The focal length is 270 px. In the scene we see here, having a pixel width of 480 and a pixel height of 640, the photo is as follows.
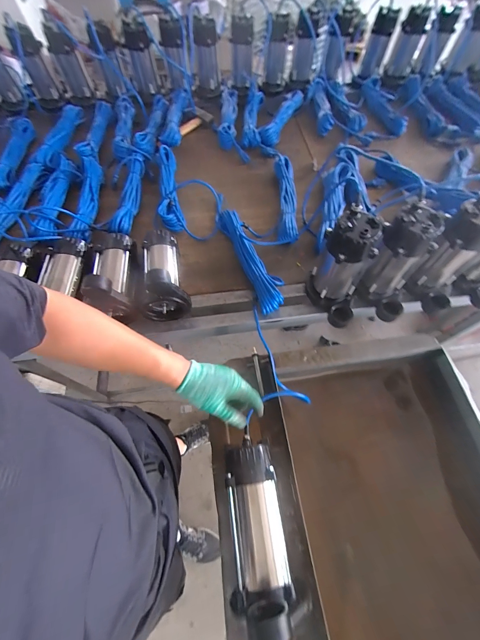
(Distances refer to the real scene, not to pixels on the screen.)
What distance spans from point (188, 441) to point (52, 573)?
1016mm

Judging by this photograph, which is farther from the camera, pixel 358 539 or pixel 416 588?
pixel 358 539

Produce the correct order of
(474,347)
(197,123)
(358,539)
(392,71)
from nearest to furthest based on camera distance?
1. (358,539)
2. (197,123)
3. (392,71)
4. (474,347)

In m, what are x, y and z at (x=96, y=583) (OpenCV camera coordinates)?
(-0.132, 0.242, 0.244)

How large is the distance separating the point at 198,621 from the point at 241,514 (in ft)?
3.25

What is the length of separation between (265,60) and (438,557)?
1.62 meters

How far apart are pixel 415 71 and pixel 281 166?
33.55 inches

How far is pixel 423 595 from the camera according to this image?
0.54 metres

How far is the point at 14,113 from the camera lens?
105.0 cm

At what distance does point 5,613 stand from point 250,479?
1.101 feet

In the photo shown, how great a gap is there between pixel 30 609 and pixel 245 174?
41.74 inches

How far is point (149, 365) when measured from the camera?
41.5cm

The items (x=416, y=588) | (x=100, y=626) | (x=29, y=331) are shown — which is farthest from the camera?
(x=416, y=588)

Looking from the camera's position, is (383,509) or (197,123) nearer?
(383,509)

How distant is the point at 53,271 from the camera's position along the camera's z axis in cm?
69.1

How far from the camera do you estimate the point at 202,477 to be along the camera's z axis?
1.20 metres

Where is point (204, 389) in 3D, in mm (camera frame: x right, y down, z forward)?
(-58, 113, 433)

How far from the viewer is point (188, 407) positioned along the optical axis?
1339 mm

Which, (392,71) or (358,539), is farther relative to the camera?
(392,71)

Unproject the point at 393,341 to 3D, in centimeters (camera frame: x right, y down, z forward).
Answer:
(37.9, 5.2, 65.8)

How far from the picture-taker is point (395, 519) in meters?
0.65

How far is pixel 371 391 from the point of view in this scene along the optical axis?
79.9cm

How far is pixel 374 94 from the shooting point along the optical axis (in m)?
1.06
